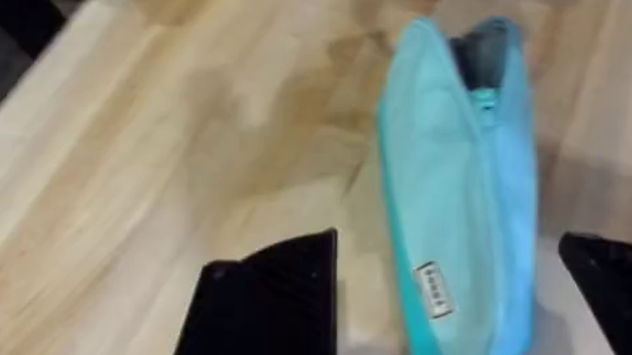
Euclidean point (x=52, y=26)–point (x=48, y=197) (cm) = 118.1
viewer distance to point (x=52, y=26) (cm) = 138.9
camera-to-point (x=48, y=197) distance (cm) = 40.4
depth of point (x=458, y=115) (cm) = 29.1
viewer distance to point (x=172, y=160) (cm) = 40.4
point (x=148, y=105) depth estimate (cm) = 43.2
point (x=238, y=212) distance from lens (cm) = 37.7
